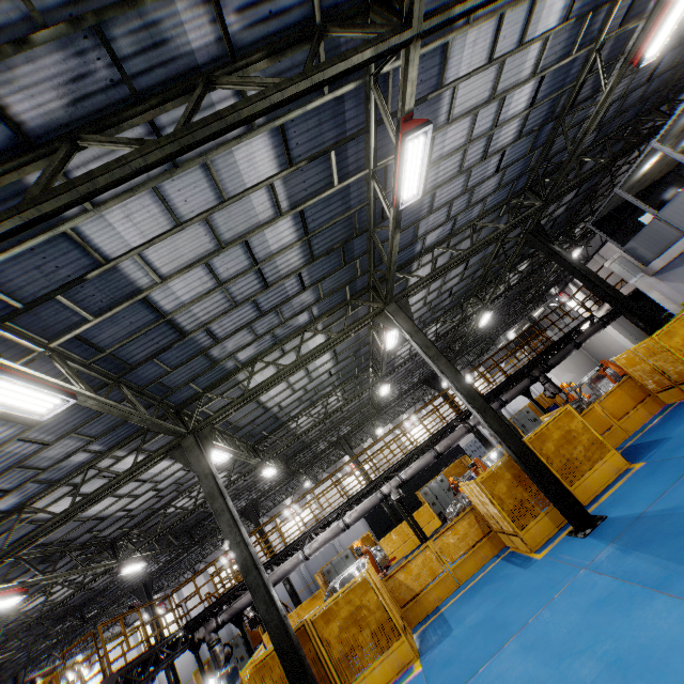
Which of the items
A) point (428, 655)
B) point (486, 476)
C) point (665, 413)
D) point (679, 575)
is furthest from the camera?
point (665, 413)

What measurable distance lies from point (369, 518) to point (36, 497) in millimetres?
22783

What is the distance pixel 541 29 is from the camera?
7.83 meters

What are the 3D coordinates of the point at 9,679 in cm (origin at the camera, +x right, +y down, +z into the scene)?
(-1968, 1993, 2022)

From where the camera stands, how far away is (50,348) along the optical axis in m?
6.43

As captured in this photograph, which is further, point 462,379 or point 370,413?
point 370,413

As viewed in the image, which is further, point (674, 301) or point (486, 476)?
point (674, 301)

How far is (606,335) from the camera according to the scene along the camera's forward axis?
22531mm

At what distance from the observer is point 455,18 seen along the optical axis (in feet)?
16.6

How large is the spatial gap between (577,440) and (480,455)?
29.4 metres

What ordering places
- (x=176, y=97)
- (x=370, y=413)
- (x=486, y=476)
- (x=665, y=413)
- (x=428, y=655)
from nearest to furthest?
1. (x=176, y=97)
2. (x=428, y=655)
3. (x=486, y=476)
4. (x=665, y=413)
5. (x=370, y=413)

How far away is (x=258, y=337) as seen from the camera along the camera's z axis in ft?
34.1

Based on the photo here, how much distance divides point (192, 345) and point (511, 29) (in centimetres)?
1032

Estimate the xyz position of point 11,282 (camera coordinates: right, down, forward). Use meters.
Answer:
(-5.17, -0.93, 5.34)

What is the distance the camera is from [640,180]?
49.3 ft

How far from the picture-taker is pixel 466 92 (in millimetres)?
7945

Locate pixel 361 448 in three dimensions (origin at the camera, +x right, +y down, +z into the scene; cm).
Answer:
(226, 1217, 3912)

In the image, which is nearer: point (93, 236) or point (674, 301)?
point (93, 236)

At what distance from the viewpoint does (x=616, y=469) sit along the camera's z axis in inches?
396

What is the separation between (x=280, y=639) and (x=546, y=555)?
6852mm

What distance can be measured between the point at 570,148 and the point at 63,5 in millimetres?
13302

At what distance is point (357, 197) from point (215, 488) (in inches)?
340

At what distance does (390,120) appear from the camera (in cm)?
639
